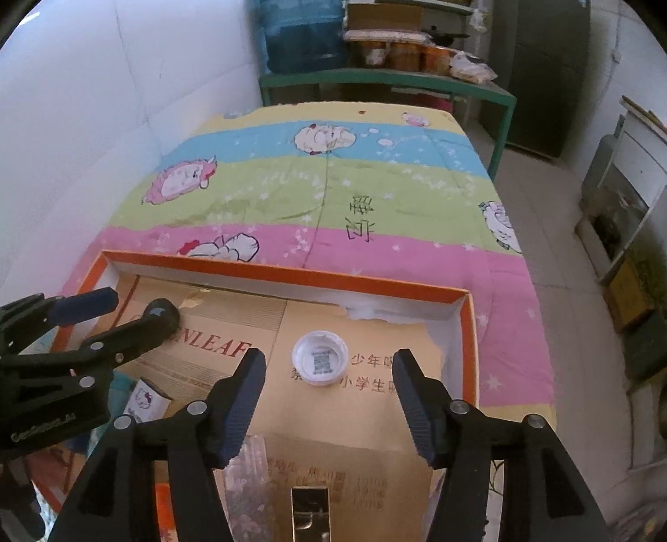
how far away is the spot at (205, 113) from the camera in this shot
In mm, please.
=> That's 478 millimetres.
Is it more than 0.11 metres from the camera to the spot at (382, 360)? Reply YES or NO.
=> YES
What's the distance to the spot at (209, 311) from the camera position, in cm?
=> It's about 17.7 centimetres away.
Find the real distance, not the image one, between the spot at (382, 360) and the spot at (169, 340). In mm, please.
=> Roughly 147 millimetres in a straight line.
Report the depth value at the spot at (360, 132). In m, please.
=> 0.350 metres or so.
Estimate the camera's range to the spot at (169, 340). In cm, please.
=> Roughly 16.3 centimetres from the viewpoint.
